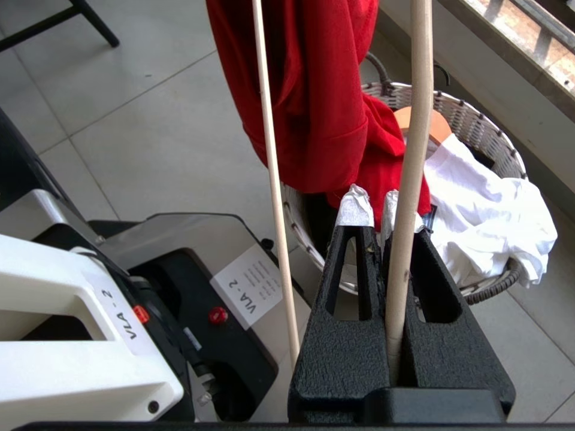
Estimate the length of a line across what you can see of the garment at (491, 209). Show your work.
Physical size ≈ 14.9 cm
Opposite edges: (435, 215), (544, 204)
Apparent size = √((544 − 435)² + (215 − 204)²) = 110 px
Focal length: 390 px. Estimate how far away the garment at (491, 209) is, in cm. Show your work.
Distance from the camera = focal length × physical size ÷ apparent size = 390 × 14.9 ÷ 110 = 52.8 cm
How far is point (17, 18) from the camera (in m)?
1.11
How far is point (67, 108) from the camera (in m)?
1.01
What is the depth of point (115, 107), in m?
1.01
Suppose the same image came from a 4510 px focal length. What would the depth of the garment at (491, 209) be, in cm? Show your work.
Distance from the camera = focal length × physical size ÷ apparent size = 4510 × 14.9 ÷ 110 = 610.9 cm
